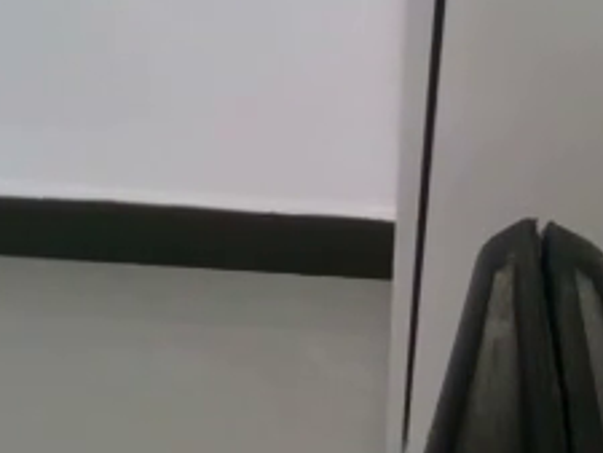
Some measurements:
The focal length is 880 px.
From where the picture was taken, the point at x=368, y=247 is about seventy-two centimetres away.
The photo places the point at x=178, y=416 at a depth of sixty-seven centimetres.
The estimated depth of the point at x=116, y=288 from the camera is seventy-five centimetres.
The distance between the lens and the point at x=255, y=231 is seventy-two centimetres.
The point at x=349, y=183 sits sixty-nine centimetres from the camera.
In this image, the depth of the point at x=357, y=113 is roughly sixty-four centimetres.
